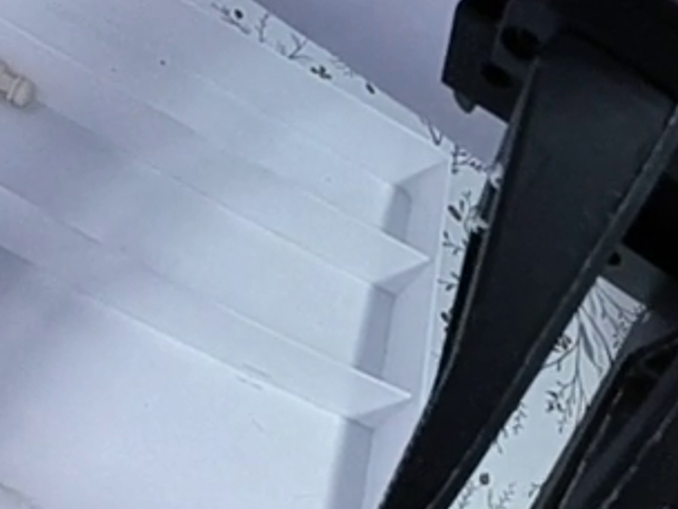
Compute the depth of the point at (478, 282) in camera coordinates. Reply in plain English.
The distance from the camera to the point at (478, 282) is 3.9 inches.

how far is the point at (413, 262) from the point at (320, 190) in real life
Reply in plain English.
The actual distance between the point at (320, 190) and the point at (413, 262) is close to 2.6 inches.

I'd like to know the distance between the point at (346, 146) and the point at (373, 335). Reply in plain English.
The vector from the point at (346, 146) to the point at (373, 335) has a length of 4.4 inches.

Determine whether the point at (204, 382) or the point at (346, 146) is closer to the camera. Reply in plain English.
Out of the point at (204, 382) and the point at (346, 146), closest to the camera is the point at (204, 382).

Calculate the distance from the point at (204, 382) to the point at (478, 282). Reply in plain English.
As the crow flies, the point at (204, 382) to the point at (478, 282) is 8.5 inches.

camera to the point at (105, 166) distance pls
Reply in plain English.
From where the picture was taken, the point at (105, 166) is about 13.1 inches away.

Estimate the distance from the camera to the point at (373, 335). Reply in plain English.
From where the picture was taken, the point at (373, 335) is about 14.0 inches away.

